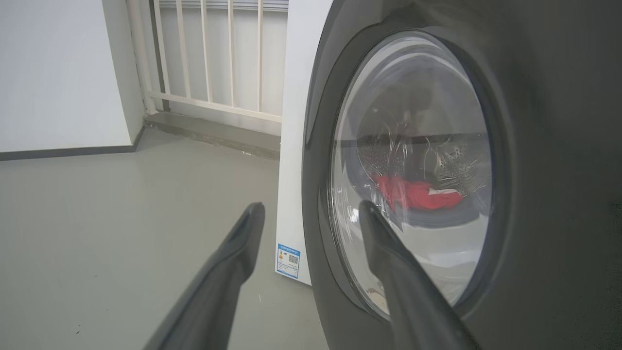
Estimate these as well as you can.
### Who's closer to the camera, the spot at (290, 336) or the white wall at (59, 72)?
The spot at (290, 336)

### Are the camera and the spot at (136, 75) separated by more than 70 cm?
Yes

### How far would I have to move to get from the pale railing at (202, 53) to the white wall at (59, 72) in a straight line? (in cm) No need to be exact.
69 cm

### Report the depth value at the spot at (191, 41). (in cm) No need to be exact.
119 cm

